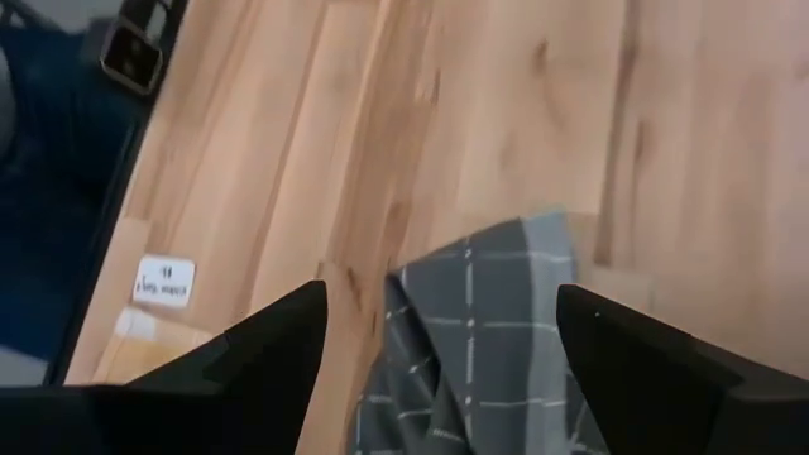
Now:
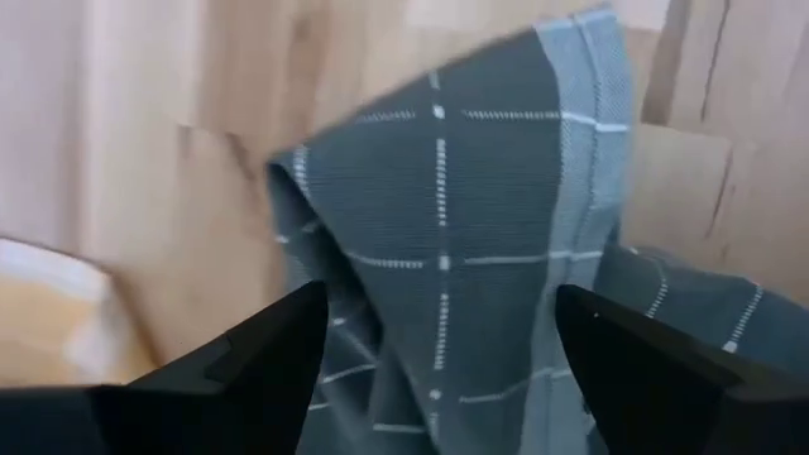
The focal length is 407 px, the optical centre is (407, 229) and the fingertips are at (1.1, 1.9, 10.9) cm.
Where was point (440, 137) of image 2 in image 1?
[469, 263]
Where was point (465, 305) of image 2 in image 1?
[485, 349]
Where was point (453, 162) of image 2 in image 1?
[476, 274]
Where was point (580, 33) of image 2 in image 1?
[543, 219]
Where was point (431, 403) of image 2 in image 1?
[466, 409]
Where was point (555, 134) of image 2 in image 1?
[528, 262]
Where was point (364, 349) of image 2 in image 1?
[428, 391]
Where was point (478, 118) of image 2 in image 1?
[488, 255]
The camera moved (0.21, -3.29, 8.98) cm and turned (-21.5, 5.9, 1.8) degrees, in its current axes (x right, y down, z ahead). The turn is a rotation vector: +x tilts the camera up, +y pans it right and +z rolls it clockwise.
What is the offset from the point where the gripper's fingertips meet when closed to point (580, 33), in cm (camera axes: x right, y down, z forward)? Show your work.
Match in image 1: (543, 219)
Lens distortion: small
Without the rotation = (543, 219) rotated by (21.5, -5.9, -1.8) degrees = (504, 56)
Shift in x = 504 − 580 = -76 px
Pixels from centre = 504 − 407 = 97 px
Depth = (focal length × move right − pixels from centre × move ahead) / shift = (407 × 0.21 − 97 × 8.98) / (-76) = (85.47 − 871.06) / (-76) = -785.59 / (-76) = 10.3 cm
Right of the camera = (x − centre x) × depth / focal length = (580 − 407) × 10.3 / 407 = 4.4 cm
Down from the camera = (y − centre y) × depth / focal length = (33 − 229) × 10.3 / 407 = -5.0 cm
Offset = (right, down, depth) − fingertips = (4.4, -5.0, 10.3) − (1.1, 1.9, 10.9) = (3.3, -6.9, -0.6) cm
Between the fingers? no
